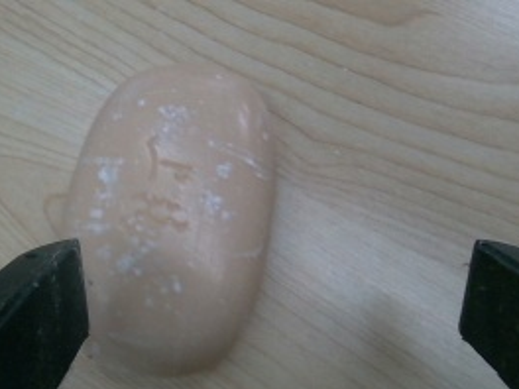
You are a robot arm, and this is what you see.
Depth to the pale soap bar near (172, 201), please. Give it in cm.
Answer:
About 10.8 centimetres
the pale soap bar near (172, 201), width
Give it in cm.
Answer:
About 5.4 centimetres
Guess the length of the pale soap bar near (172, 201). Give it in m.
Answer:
About 0.086 metres
